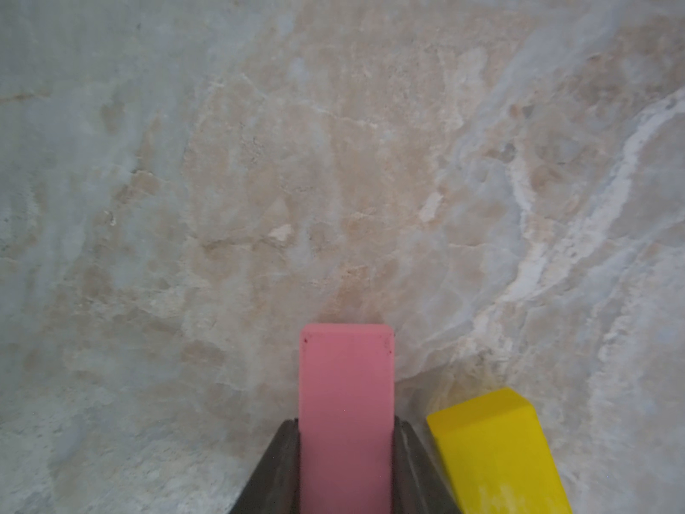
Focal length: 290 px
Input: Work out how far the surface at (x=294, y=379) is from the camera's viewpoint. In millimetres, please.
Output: 99 millimetres
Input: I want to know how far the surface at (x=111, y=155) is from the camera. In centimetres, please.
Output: 10.9 centimetres
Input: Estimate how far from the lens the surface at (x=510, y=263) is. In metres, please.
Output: 0.097 metres
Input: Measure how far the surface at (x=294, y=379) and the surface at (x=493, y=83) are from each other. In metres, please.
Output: 0.119 metres
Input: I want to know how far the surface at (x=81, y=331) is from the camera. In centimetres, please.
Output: 10.5 centimetres
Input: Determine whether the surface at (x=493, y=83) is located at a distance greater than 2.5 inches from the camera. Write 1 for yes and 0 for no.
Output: 1
